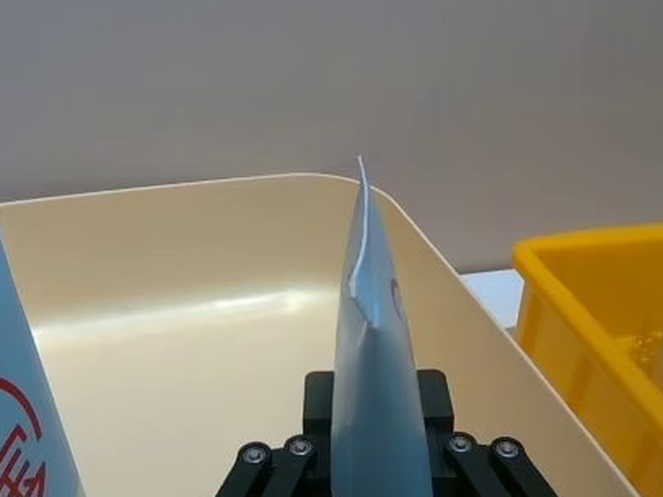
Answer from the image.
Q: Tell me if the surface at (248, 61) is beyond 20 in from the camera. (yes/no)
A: No
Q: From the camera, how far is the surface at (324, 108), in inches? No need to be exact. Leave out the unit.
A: 14
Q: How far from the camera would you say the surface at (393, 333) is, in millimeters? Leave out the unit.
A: 142
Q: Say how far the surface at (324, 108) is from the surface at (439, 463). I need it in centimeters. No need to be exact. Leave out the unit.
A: 25
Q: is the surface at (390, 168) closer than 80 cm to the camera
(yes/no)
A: Yes
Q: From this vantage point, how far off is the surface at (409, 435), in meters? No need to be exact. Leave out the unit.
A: 0.14
